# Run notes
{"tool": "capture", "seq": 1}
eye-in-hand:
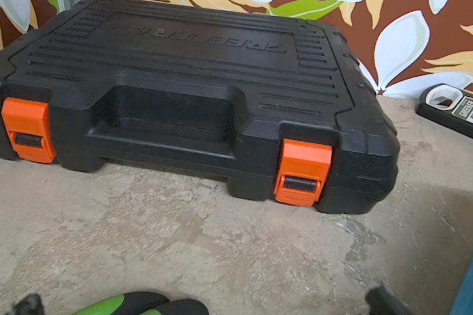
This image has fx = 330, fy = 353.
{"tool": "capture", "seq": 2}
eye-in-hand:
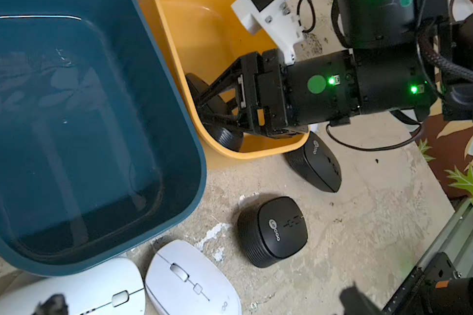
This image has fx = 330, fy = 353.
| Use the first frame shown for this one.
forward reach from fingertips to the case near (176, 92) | 19.9 centimeters. |
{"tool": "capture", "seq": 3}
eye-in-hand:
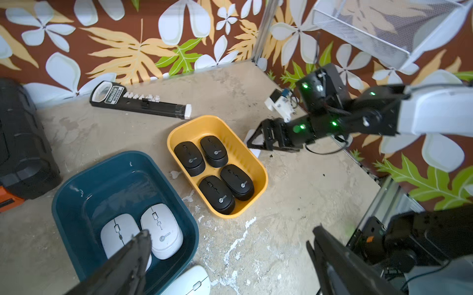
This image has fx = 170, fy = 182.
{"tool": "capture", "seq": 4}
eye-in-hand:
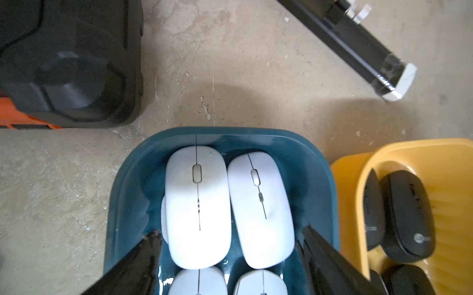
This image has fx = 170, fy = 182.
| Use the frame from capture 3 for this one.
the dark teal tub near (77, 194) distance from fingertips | 37.5 centimeters. |
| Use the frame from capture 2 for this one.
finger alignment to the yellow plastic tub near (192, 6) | 2.6 centimeters left, 2.1 centimeters up. |
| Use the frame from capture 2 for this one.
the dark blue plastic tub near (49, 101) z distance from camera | 29.8 centimeters. |
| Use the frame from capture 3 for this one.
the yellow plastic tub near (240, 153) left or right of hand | Right. |
